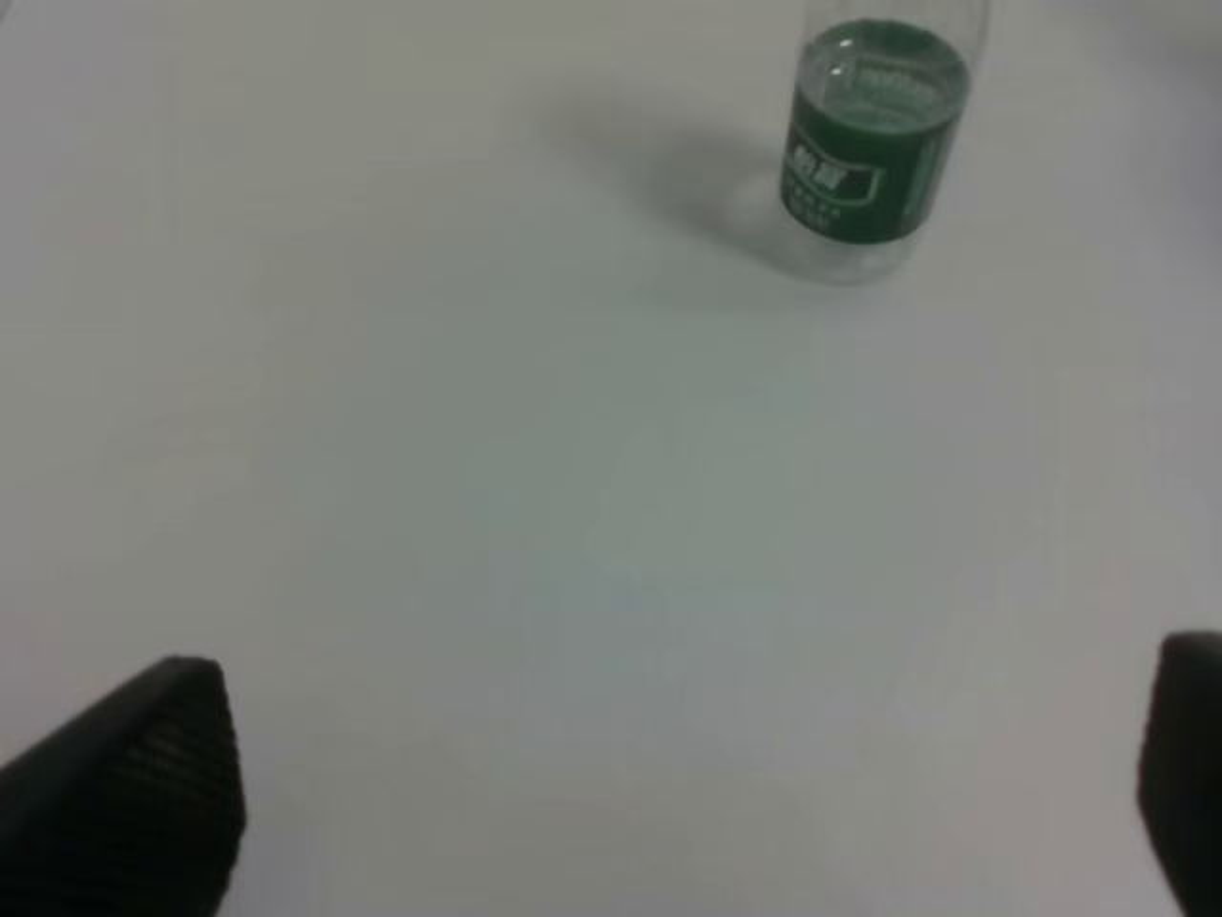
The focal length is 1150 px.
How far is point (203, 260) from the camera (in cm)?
43.7
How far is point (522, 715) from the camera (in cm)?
32.7
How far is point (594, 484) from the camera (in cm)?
37.8
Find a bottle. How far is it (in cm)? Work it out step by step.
Position in the image: (884, 65)
Edge pixels: (791, 123), (949, 147)
Apparent size = sqrt((949 - 791)^2 + (147 - 123)^2) = 160 px
Real size ≈ 5.3 cm
Distance from the camera = focal length * real size / apparent size = 1150 * 5.3 / 160 = 38.1 cm
